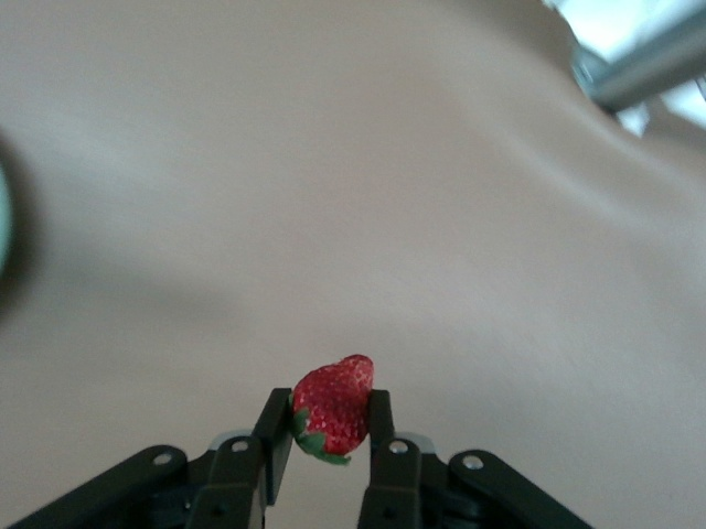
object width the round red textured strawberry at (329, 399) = 2.6 cm
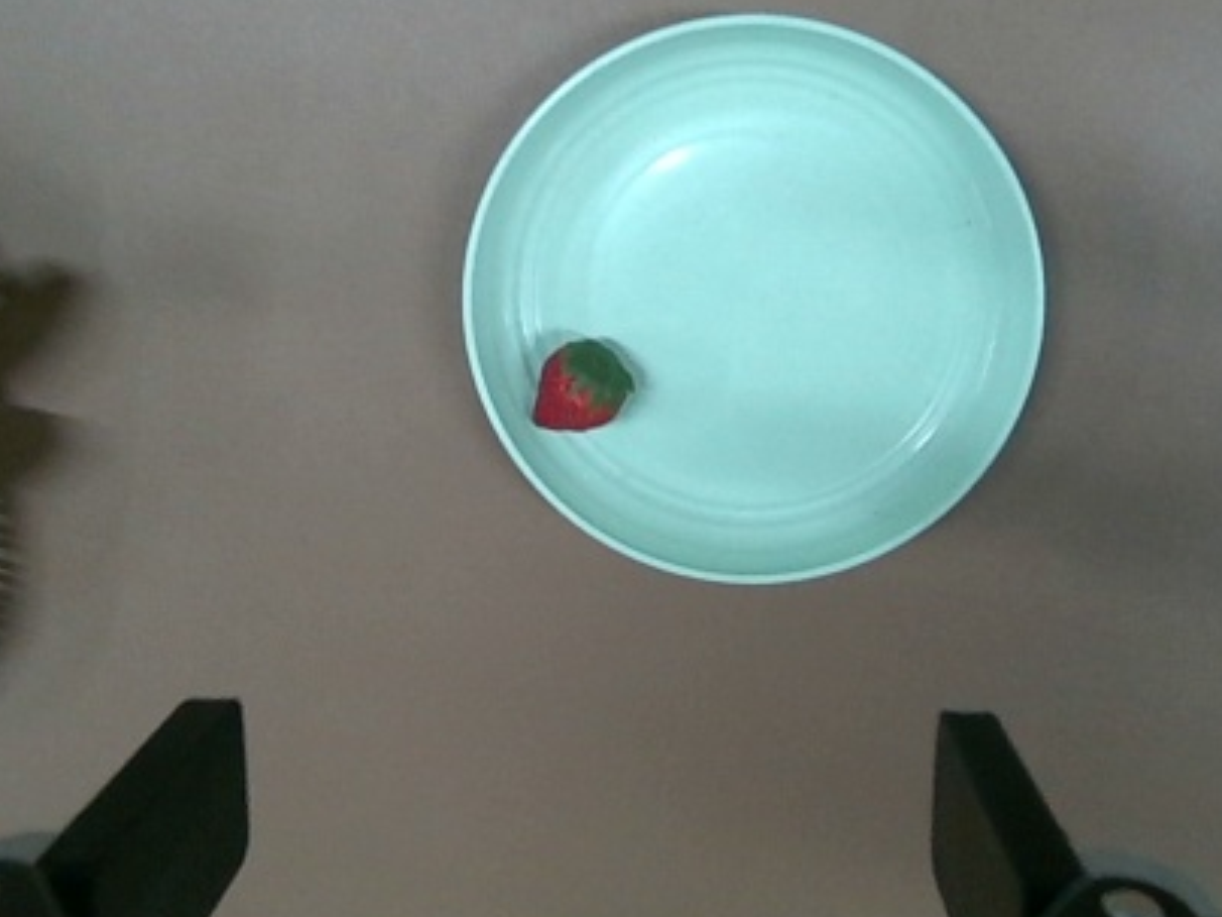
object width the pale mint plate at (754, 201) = 19.8 cm
